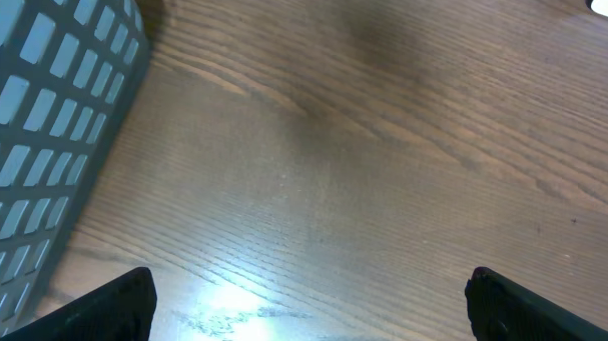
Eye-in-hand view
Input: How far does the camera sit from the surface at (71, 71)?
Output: around 8.2 inches
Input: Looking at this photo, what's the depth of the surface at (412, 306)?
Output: around 12.2 inches
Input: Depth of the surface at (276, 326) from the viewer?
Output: around 12.1 inches
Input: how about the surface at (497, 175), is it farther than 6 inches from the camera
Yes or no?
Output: yes
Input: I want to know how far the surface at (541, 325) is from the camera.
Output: around 2.5 inches
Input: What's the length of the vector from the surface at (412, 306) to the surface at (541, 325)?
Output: around 10.7 inches
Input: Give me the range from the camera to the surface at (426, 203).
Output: around 12.6 inches
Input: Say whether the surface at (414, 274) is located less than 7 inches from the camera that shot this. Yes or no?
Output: no
